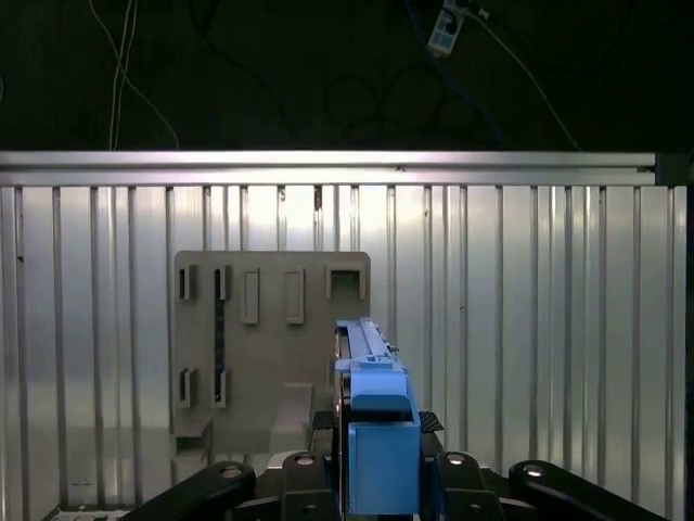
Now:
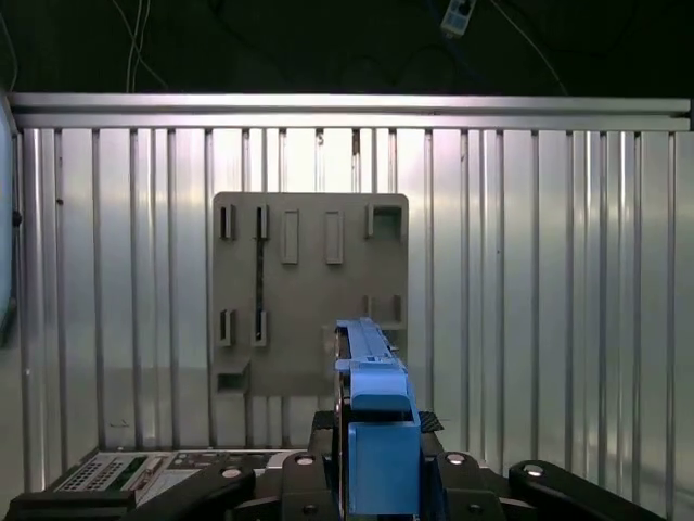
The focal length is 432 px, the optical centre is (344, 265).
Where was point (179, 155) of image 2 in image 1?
[140, 213]
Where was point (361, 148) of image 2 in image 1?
[323, 204]
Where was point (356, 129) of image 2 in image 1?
[318, 186]
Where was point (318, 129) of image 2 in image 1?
[280, 186]
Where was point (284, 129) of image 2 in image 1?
[246, 186]
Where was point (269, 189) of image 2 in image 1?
[230, 247]
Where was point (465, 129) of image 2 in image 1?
[429, 185]
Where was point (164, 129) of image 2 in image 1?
[124, 187]
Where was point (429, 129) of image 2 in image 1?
[392, 185]
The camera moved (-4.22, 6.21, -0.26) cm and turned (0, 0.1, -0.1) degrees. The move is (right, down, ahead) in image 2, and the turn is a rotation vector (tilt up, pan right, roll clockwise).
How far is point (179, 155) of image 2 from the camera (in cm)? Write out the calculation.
Same point in image 1: (140, 213)
Lens distortion: small
With the camera's turn undone = (140, 213) rotated by (0, -0.1, 0.1) degrees = (139, 213)
Disparity in y = 213 - 155 = 58 px
Pixels from centre = 213 - 265 = -52 px
Depth = (focal length · move down - pixels from centre · move ahead) / disparity = (432 · 6.21 - (-52) · (-0.26)) / 58 = (2682.72 - 13.52) / 58 = 2669.2 / 58 = 46.0 cm
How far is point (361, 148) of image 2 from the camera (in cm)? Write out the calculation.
Same point in image 1: (323, 204)
Lens distortion: small
With the camera's turn undone = (323, 204) rotated by (0, -0.1, 0.1) degrees = (322, 204)
Disparity in y = 204 - 148 = 56 px
Pixels from centre = 204 - 265 = -61 px
Depth = (focal length · move down - pixels from centre · move ahead) / disparity = (432 · 6.21 - (-61) · (-0.26)) / 56 = (2682.72 - 15.86) / 56 = 2666.86 / 56 = 47.6 cm
